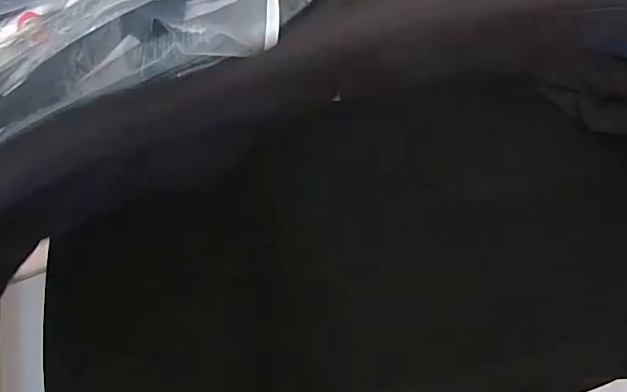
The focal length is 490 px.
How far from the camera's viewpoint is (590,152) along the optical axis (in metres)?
0.446

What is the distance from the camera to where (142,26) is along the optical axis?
395 mm

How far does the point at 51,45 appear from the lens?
389 mm

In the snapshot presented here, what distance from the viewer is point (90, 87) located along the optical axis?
42.4cm

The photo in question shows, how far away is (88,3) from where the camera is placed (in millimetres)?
371
